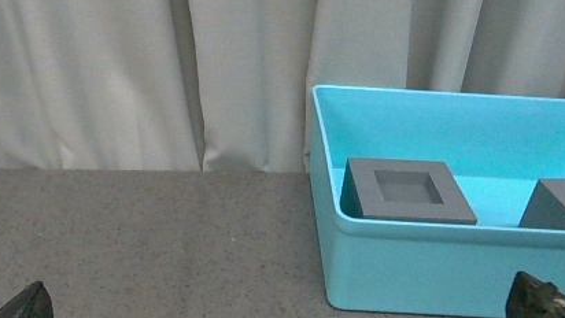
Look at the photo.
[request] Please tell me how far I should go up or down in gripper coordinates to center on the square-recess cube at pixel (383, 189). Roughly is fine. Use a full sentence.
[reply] The up/down offset of the square-recess cube at pixel (383, 189) from the tool axis, in the gripper's own frame, is 17 centimetres down.
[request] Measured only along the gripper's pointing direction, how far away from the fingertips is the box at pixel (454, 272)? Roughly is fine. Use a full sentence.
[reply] The approach-axis offset between the TCP and the box at pixel (454, 272) is 25 centimetres.
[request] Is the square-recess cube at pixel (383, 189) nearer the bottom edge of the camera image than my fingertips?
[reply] No.
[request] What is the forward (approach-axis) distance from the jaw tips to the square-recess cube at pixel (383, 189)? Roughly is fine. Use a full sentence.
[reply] Along where the gripper points, the separation between its tips and the square-recess cube at pixel (383, 189) is 34 centimetres.
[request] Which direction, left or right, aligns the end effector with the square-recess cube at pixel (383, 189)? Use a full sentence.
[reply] Relative to my fingers, the square-recess cube at pixel (383, 189) is on my right.
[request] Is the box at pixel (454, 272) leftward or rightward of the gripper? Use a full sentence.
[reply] To center on the box at pixel (454, 272), the arm must translate right.
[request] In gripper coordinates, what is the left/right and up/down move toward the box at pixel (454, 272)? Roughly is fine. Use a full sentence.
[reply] The alignment correction needed for the box at pixel (454, 272) in the gripper's own frame is 17 centimetres right and 19 centimetres down.
